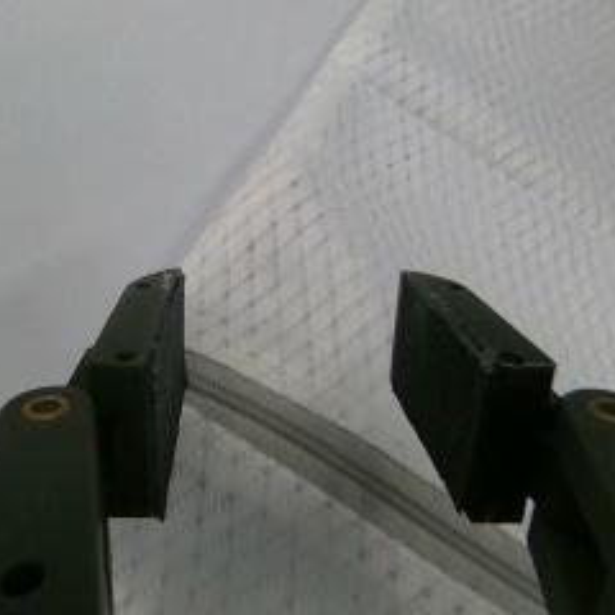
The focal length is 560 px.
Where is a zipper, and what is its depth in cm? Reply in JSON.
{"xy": [334, 449], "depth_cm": 11.9}
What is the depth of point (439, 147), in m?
0.179
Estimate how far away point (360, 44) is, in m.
0.186
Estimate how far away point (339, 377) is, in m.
0.131
